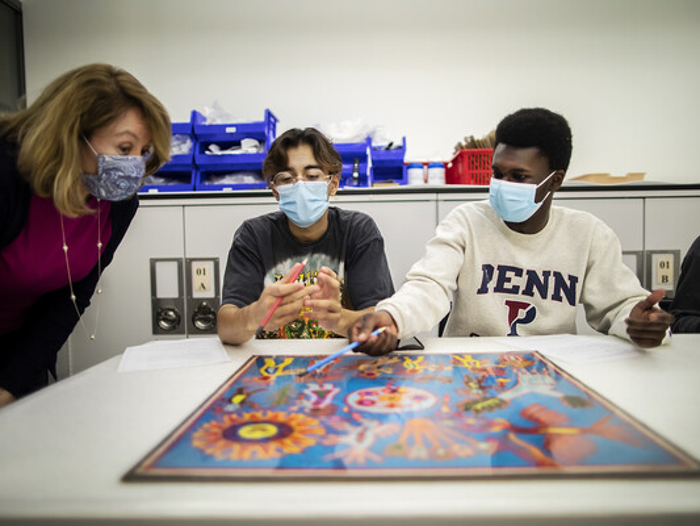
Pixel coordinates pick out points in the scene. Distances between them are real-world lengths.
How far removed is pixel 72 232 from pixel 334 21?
2.04 m

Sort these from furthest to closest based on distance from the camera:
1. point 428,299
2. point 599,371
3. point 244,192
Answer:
point 244,192, point 428,299, point 599,371

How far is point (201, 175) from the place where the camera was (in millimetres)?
2169

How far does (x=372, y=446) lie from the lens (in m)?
0.48

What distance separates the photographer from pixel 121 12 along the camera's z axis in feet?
8.34

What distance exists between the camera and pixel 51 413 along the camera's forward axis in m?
0.60

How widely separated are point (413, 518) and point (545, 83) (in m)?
2.71

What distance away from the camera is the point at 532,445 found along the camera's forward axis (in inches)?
18.6

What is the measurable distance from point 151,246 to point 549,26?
99.2 inches

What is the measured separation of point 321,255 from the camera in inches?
52.4

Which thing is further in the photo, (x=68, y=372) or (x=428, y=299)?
(x=68, y=372)

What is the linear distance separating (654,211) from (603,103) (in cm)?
84

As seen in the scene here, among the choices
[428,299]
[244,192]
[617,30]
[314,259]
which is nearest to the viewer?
[428,299]

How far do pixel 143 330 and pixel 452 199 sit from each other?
1.65 metres

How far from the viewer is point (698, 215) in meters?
2.00

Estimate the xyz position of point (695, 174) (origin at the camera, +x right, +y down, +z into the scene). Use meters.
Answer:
(2.07, -0.53, 2.46)

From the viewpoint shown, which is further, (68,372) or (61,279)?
(68,372)

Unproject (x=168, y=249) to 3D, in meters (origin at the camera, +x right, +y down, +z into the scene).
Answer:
(-0.89, -0.07, 2.10)

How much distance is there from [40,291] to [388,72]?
211cm

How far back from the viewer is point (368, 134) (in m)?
2.13

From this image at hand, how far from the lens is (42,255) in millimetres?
1006

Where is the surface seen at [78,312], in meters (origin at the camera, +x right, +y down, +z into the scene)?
(-0.72, 0.13, 1.15)
